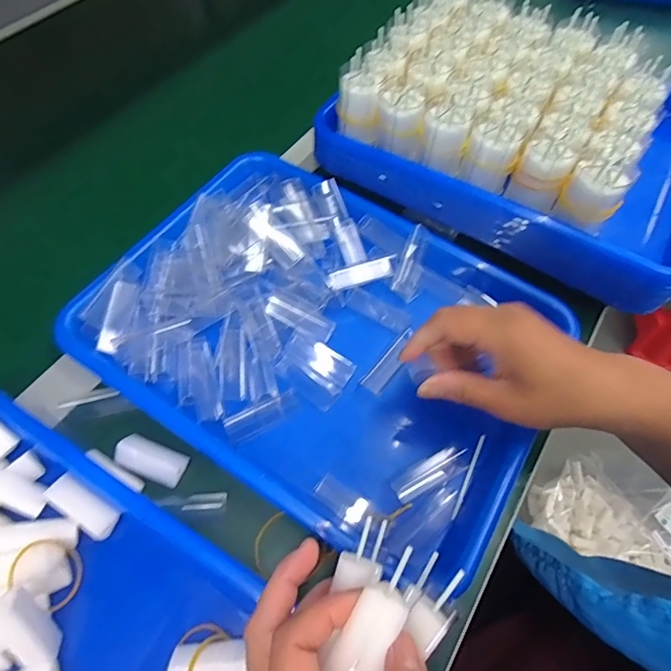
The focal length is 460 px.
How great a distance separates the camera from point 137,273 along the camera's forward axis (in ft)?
1.160

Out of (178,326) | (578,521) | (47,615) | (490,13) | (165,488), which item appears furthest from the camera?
(578,521)

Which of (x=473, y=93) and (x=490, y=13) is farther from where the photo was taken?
(x=490, y=13)

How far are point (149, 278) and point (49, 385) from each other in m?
0.103

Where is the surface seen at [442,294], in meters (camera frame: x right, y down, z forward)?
(0.091, -0.035, 0.393)

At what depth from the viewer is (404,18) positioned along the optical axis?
41.7 cm

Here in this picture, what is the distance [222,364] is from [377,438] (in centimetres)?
12.5

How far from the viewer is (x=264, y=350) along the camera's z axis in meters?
0.345

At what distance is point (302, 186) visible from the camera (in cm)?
41.2

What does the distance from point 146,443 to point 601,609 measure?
294 mm

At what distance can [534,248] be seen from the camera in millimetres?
375

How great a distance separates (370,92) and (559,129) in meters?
0.150

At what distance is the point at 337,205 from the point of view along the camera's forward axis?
40.6 cm

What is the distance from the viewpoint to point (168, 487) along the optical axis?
1.012 feet

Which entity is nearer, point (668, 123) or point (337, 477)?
point (337, 477)

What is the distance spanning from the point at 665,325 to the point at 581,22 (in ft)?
3.128

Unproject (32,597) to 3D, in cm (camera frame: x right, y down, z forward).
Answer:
(-16.3, 14.1, 24.9)

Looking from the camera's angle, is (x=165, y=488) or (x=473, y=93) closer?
(x=165, y=488)

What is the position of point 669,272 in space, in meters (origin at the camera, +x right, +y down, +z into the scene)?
(0.240, -0.045, 0.333)

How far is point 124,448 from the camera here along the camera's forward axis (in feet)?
1.011

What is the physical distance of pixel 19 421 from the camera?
11.88 inches

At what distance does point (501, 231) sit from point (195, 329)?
25.7 centimetres

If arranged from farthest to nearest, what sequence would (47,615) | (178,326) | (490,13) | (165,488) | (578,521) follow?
(578,521) → (490,13) → (178,326) → (165,488) → (47,615)
